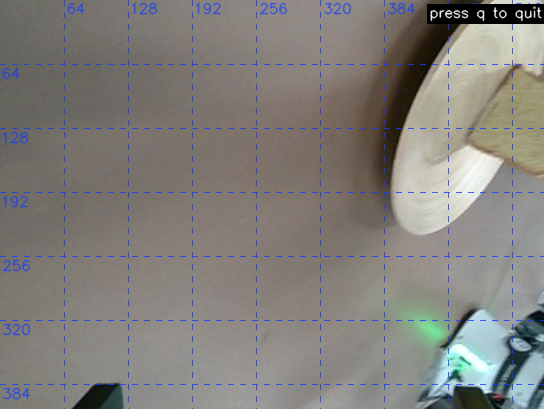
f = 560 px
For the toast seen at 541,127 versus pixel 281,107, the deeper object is the toast seen at 541,127.
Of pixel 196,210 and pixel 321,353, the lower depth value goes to pixel 196,210.
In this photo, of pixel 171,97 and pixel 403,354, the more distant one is pixel 403,354.
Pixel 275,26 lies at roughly 0.42 meters from the camera.
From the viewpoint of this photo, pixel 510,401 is 1.08 meters away.
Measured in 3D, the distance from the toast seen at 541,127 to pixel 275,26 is 0.39 meters.
